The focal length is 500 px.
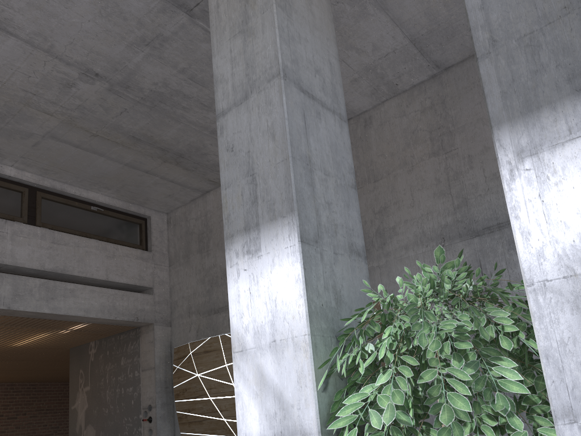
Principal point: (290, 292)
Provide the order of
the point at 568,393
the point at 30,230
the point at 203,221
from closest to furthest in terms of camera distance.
the point at 568,393 < the point at 30,230 < the point at 203,221

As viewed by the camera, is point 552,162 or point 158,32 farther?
point 158,32

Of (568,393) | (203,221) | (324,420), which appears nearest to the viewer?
(568,393)

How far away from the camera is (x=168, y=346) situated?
7.66 meters

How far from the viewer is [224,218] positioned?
7.11 ft

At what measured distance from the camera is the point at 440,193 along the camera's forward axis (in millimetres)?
5204

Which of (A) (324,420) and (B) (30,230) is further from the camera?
(B) (30,230)

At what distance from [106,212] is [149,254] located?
2.87 ft

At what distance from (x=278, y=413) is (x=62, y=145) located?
5475mm

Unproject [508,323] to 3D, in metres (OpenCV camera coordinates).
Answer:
(0.64, 0.09, 1.46)

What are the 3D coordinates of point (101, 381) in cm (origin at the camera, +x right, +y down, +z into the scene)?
(-314, 147, 825)

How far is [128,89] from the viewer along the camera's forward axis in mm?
5167

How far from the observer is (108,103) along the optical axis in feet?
17.5

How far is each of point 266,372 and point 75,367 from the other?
313 inches

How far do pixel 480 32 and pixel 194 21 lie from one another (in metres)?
3.57

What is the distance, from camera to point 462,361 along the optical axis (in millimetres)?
1377

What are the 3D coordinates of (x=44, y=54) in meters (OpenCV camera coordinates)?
(-2.26, -2.20, 4.58)

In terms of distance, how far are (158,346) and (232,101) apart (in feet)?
19.0

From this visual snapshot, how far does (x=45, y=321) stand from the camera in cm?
677

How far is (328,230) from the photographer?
6.75 feet

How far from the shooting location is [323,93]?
7.54ft

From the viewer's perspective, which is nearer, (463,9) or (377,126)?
(463,9)

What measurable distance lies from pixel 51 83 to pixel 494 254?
4.68 m
